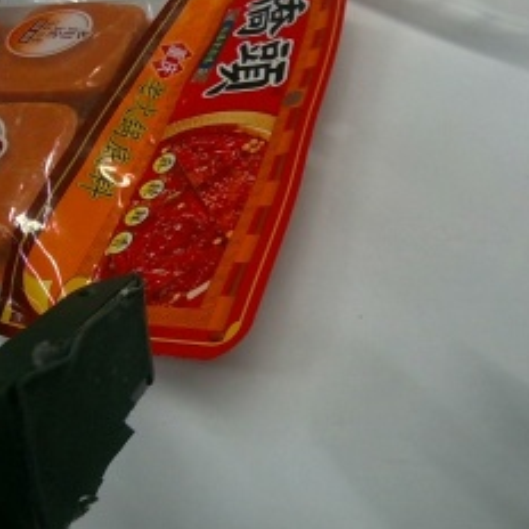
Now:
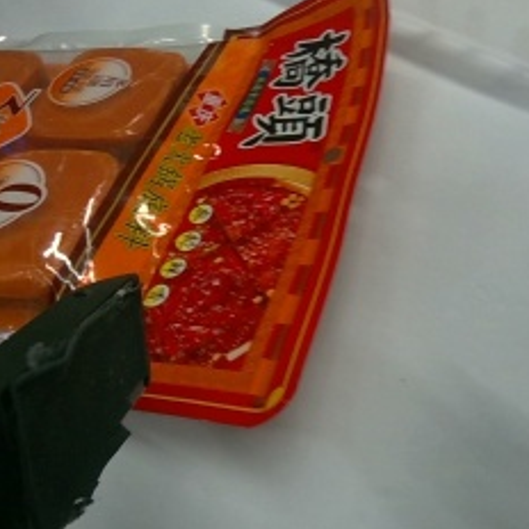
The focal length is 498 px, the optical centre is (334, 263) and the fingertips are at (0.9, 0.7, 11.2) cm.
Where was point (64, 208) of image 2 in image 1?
[25, 160]
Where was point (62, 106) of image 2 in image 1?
[21, 56]
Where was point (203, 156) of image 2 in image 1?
[167, 108]
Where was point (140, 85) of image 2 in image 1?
[100, 37]
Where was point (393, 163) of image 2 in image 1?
[357, 109]
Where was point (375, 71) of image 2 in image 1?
[336, 13]
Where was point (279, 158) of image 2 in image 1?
[241, 105]
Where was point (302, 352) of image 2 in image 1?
[258, 288]
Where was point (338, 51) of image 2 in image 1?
out of view
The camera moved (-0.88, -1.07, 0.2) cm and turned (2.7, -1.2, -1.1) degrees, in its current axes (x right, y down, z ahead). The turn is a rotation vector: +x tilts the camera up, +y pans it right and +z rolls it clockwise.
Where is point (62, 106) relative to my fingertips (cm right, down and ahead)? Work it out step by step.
In image 1: (21, 56)
Lens distortion: small
With the camera's turn undone = (21, 56) rotated by (-2.7, 1.2, 1.1) degrees = (45, 80)
Shift in y = 80 − 106 = -26 px
Pixels from centre = 80 − 263 = -183 px
Depth = (focal length × move down − pixels from centre × move ahead) ÷ shift = (498 × (-1.07) − (-183) × 0.2) ÷ (-26) = (-532.86 − (-36.6)) ÷ (-26) = -496.26 ÷ (-26) = 19.1 cm
Right of the camera = (x − centre x) × depth ÷ focal length = (62 − 334) × 19.1 ÷ 498 = -10.4 cm
Down from the camera = (y − centre y) × depth ÷ focal length = (106 − 263) × 19.1 ÷ 498 = -6.0 cm
Offset = (right, down, depth) − fingertips = (-10.4, -6.0, 19.1) − (0.9, 0.7, 11.2) = (-11.3, -6.7, 7.9) cm
Would the fingertips close on that exact spot? no
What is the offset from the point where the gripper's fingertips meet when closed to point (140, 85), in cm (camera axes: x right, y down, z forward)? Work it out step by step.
In image 1: (100, 37)
Lens distortion: small
With the camera's turn undone = (100, 37) rotated by (-2.7, 1.2, 1.1) degrees = (121, 62)
Shift in y = 62 − 85 = -23 px
Pixels from centre = 62 − 263 = -201 px
Depth = (focal length × move down − pixels from centre × move ahead) ÷ shift = (498 × (-1.07) − (-201) × 0.2) ÷ (-23) = (-532.86 − (-40.2)) ÷ (-23) = -492.66 ÷ (-23) = 21.4 cm
Right of the camera = (x − centre x) × depth ÷ focal length = (140 − 334) × 21.4 ÷ 498 = -8.3 cm
Down from the camera = (y − centre y) × depth ÷ focal length = (85 − 263) × 21.4 ÷ 498 = -7.6 cm
Offset = (right, down, depth) − fingertips = (-8.3, -7.6, 21.4) − (0.9, 0.7, 11.2) = (-9.2, -8.3, 10.2) cm
Would the fingertips close on that exact spot? no
